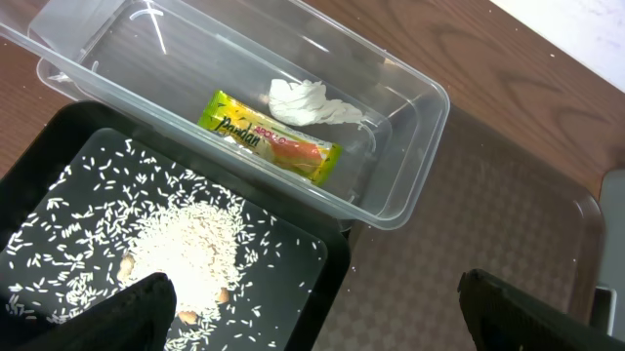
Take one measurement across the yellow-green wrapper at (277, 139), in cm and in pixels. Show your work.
Real size ≈ 13.4 cm
Edges: (208, 105), (333, 168)
Size in the image = sqrt((333 - 208)^2 + (168 - 105)^2) = 140 px
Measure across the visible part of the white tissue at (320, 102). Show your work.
Real size ≈ 8.3 cm
Edges: (268, 101), (350, 104)
Size in the image = sqrt((350 - 268)^2 + (104 - 101)^2) = 82 px
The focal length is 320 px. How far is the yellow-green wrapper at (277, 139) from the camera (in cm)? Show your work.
Depth = focal length * real size / size in the image = 320 * 13.4 / 140 = 30.6 cm
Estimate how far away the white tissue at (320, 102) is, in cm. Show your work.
Depth = focal length * real size / size in the image = 320 * 8.3 / 82 = 32.4 cm
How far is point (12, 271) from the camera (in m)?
0.253
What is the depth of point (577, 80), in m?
0.451
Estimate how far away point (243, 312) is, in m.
0.287
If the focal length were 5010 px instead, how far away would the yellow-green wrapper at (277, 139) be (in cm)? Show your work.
Depth = focal length * real size / size in the image = 5010 * 13.4 / 140 = 479.5 cm
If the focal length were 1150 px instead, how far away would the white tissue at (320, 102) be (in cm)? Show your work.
Depth = focal length * real size / size in the image = 1150 * 8.3 / 82 = 116.4 cm
